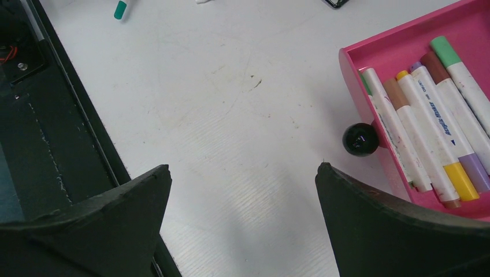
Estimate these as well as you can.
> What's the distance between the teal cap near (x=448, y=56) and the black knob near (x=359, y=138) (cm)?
My estimate is 11.1 centimeters.
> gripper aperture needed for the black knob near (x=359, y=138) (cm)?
roughly 2.8 centimeters
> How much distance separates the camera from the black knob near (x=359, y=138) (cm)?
The depth is 21.5 centimeters.
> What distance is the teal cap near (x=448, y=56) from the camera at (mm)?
Depth: 221 millimeters.
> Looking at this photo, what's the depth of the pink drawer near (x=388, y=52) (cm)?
24.2 centimeters from the camera.
